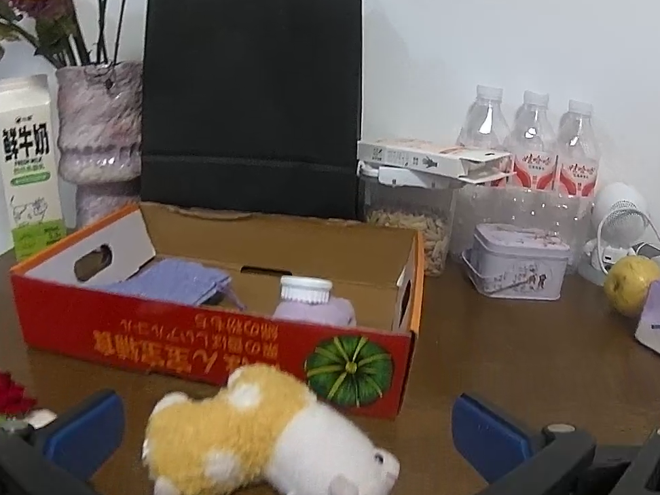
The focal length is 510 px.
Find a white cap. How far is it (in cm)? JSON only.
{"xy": [313, 290], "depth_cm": 38.4}
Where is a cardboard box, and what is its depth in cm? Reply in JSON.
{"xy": [373, 266], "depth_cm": 53.2}
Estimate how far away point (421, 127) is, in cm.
60.6
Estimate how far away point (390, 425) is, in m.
0.33
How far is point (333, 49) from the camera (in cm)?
47.8
